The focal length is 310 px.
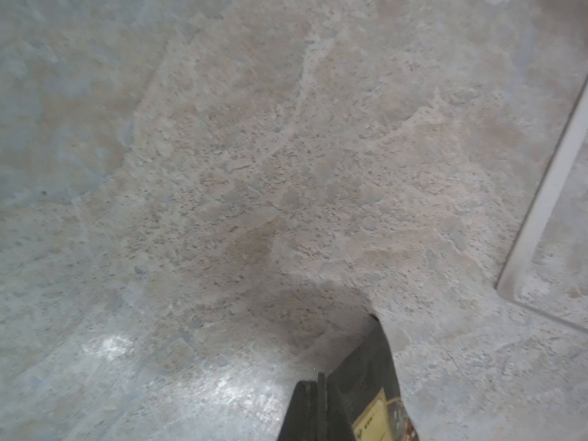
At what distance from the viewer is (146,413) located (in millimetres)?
119

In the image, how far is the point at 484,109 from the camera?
13.2 cm

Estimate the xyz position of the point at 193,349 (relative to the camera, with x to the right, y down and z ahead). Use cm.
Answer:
(-3.7, 4.5, 12.0)

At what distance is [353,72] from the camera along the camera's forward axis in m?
0.12

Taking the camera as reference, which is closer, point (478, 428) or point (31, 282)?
point (31, 282)

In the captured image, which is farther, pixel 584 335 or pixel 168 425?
pixel 584 335

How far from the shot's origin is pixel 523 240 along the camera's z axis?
140 millimetres

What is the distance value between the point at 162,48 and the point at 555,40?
171 mm

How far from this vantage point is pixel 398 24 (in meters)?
0.12

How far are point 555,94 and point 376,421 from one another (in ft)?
0.52

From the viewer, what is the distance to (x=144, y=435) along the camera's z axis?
120 millimetres

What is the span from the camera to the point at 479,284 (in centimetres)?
13.9

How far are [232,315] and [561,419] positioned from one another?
18.3cm

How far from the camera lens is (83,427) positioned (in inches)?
4.57

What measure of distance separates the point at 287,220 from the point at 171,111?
55mm

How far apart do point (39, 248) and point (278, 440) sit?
96 millimetres

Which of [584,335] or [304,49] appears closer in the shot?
[304,49]

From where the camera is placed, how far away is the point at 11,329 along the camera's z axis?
0.359 ft

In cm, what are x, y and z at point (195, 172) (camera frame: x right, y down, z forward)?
(-3.5, -1.6, 11.5)

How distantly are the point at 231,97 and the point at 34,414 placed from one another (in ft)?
0.40

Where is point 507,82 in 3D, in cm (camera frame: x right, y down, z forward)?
(9.8, -5.9, 13.2)
